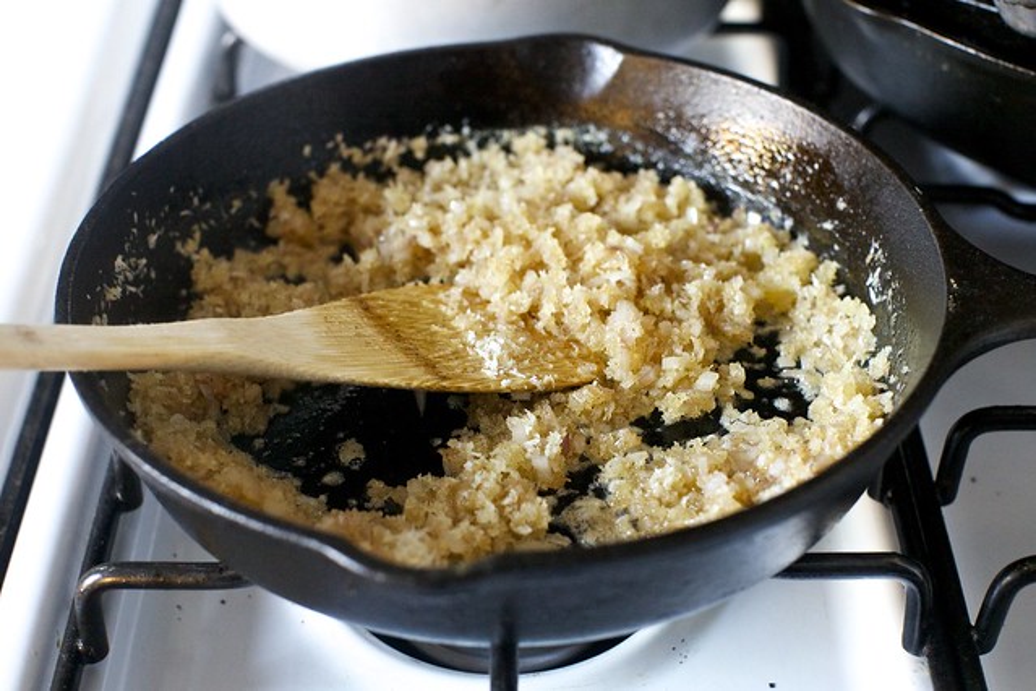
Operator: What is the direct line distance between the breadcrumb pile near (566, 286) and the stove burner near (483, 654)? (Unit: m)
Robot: My estimate is 0.121 m.
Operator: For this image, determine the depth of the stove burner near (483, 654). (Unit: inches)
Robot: About 18.5 in from the camera.
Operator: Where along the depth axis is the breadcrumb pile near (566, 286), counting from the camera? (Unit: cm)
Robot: Its depth is about 53.5 cm.
